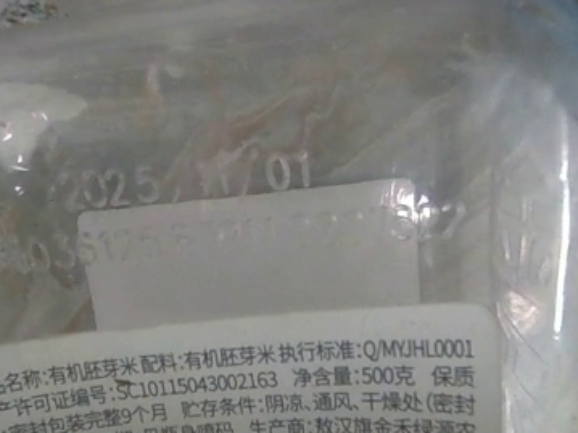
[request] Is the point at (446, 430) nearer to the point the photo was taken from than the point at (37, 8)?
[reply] yes
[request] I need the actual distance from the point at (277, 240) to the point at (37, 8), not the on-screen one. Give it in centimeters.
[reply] 7.2 cm
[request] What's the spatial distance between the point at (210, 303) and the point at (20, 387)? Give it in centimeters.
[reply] 2.0 cm
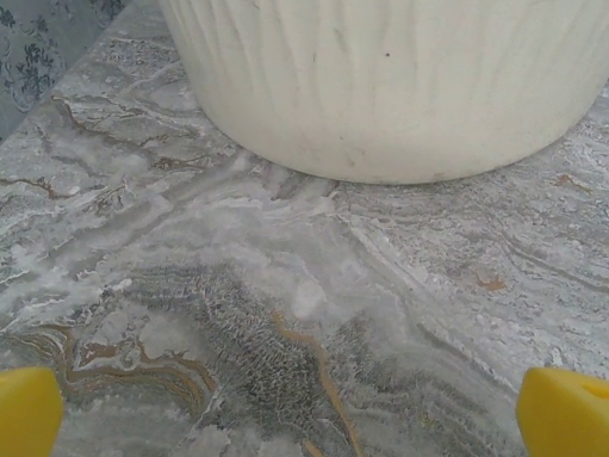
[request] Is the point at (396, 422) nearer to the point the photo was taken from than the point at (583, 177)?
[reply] yes
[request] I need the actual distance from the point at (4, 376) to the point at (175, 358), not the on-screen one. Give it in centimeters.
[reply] 8.1 cm
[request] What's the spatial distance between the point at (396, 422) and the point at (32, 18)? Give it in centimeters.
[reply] 35.1 cm
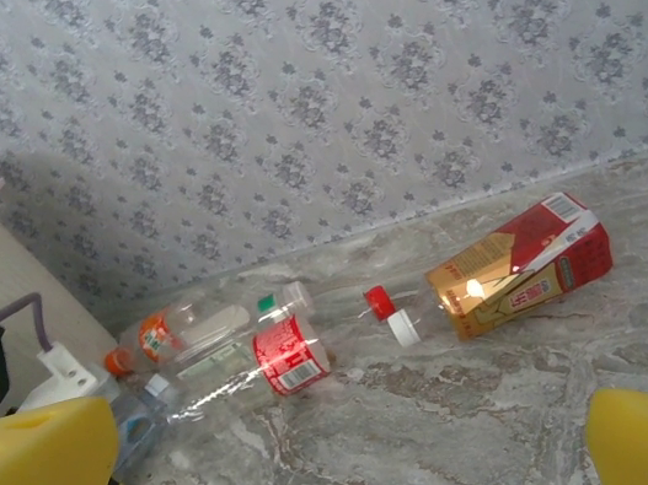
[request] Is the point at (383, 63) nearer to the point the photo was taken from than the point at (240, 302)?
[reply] yes
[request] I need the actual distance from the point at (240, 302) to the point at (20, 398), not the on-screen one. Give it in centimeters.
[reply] 24.4 cm
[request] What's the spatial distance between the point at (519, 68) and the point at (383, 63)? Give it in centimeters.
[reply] 13.2 cm
